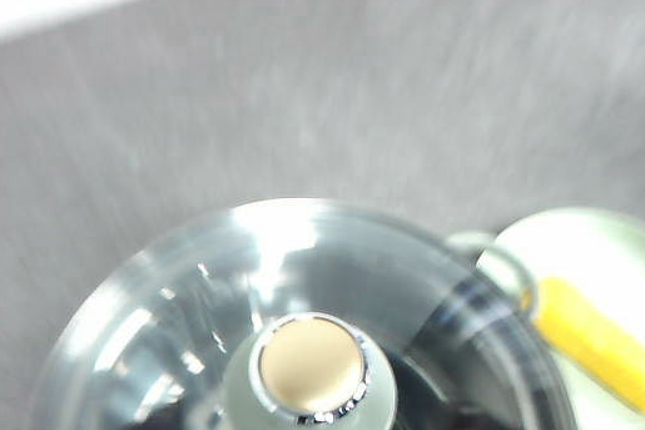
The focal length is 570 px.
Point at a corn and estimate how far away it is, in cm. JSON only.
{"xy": [570, 322], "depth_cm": 40.2}
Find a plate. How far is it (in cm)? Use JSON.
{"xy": [636, 272], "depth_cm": 46.7}
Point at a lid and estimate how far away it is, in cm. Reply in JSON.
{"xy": [333, 291], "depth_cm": 32.0}
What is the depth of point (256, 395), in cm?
22.3
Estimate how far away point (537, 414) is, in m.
0.27
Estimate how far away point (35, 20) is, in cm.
61.7
